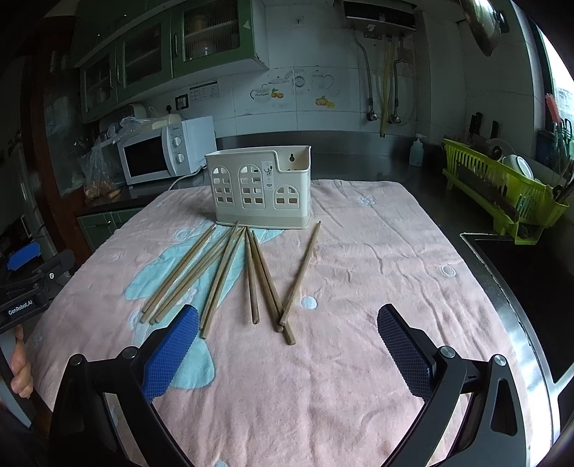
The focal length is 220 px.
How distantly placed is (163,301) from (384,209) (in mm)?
463

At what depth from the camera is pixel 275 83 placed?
90.5cm

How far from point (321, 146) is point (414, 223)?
2.662 ft

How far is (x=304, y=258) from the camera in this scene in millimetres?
335

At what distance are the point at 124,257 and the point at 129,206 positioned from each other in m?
0.563

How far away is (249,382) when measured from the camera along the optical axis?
18.2 cm

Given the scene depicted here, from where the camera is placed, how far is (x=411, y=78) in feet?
2.509

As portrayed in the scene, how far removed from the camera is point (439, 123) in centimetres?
76.3

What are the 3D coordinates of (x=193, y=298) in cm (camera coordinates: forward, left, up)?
(28.0, 12.7, -7.4)

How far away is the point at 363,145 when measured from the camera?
40.45 inches

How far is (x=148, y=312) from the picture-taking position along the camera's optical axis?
25.2cm

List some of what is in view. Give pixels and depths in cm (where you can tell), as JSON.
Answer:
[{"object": "sink", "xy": [520, 287]}, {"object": "green dish rack", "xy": [502, 187]}, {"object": "towel", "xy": [359, 269], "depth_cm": 30.5}, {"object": "holder", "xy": [259, 187], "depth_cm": 37.6}]

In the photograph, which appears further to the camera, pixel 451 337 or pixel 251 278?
pixel 251 278

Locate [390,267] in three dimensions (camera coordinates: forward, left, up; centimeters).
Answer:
(30.0, -15.4, -3.4)

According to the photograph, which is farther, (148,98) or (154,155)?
(148,98)

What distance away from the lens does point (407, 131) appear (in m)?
0.944

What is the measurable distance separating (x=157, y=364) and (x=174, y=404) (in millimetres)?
158

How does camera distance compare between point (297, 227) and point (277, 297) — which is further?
point (297, 227)
